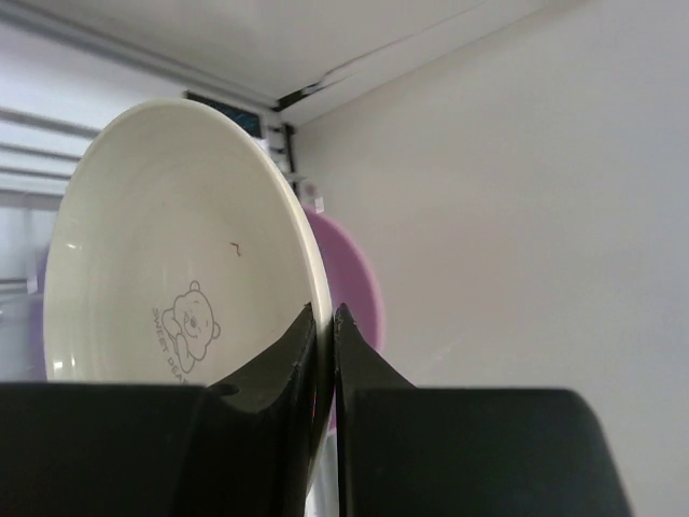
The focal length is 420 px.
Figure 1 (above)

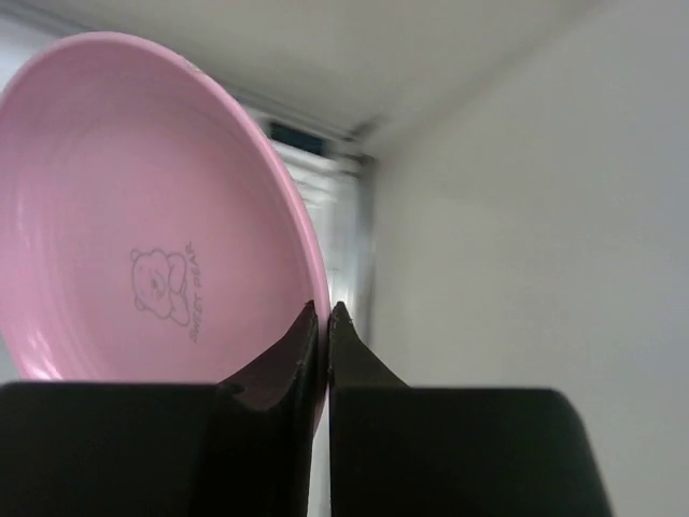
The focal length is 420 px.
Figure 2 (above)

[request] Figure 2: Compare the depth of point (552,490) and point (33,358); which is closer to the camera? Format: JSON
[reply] {"value": "point (552,490)"}
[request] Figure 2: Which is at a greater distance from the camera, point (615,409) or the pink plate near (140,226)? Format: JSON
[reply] {"value": "point (615,409)"}
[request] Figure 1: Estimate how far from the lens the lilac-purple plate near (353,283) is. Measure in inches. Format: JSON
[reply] {"value_in": 12.7}
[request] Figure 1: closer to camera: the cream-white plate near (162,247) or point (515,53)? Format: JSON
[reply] {"value": "cream-white plate near (162,247)"}
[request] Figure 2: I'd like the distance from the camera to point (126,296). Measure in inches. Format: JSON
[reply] {"value_in": 8.0}
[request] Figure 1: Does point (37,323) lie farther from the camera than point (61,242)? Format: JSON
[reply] {"value": true}
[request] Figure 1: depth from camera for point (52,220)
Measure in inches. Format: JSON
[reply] {"value_in": 12.7}
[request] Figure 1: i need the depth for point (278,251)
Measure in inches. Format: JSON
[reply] {"value_in": 6.3}
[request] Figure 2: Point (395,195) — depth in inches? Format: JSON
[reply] {"value_in": 25.4}
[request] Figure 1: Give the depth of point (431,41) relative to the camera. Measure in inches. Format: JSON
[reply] {"value_in": 18.3}
